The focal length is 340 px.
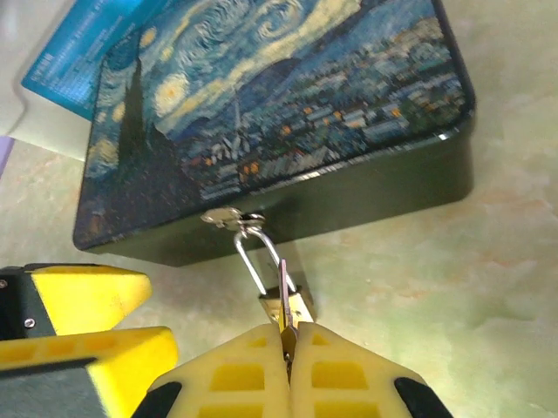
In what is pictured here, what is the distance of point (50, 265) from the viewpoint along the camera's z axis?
206 mm

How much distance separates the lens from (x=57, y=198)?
1.406 feet

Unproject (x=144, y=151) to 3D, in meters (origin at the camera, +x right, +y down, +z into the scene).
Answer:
(-0.087, -0.037, 0.215)

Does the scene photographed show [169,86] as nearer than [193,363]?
No

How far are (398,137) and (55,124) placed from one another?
31.7cm

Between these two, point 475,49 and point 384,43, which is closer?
point 384,43

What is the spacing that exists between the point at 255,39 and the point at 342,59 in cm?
6.2

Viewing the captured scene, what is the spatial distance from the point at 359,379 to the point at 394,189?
0.116 m

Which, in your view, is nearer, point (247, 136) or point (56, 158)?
point (247, 136)

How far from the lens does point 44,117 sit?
0.990ft

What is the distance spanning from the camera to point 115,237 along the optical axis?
203mm

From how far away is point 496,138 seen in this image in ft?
0.636

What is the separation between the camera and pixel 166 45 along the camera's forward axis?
0.781 ft

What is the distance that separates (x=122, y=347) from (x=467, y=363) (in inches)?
6.34

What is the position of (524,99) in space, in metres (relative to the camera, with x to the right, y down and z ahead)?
(0.139, -0.063, 0.192)

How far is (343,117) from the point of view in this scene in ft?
0.482

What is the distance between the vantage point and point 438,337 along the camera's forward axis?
0.588ft
